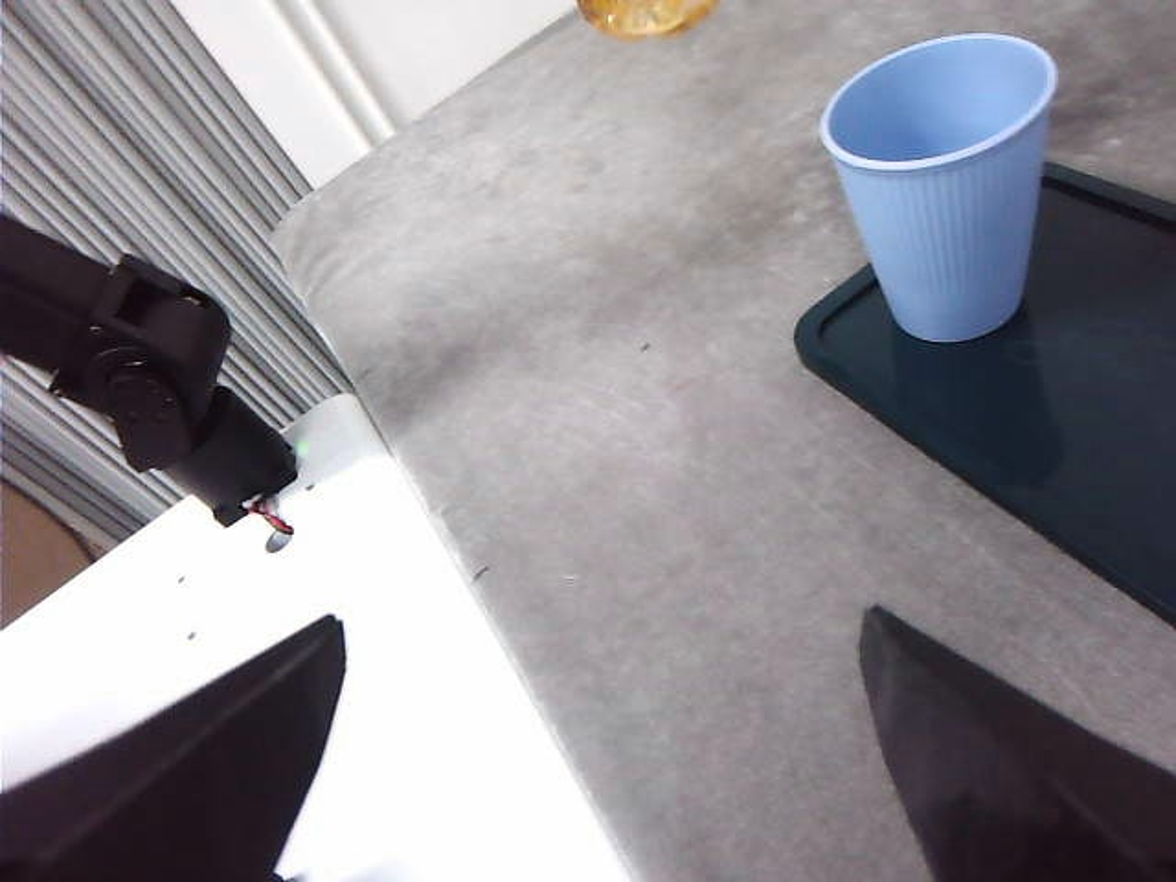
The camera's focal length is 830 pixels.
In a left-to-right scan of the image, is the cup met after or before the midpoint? after
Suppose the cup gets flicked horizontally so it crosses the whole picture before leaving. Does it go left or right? left
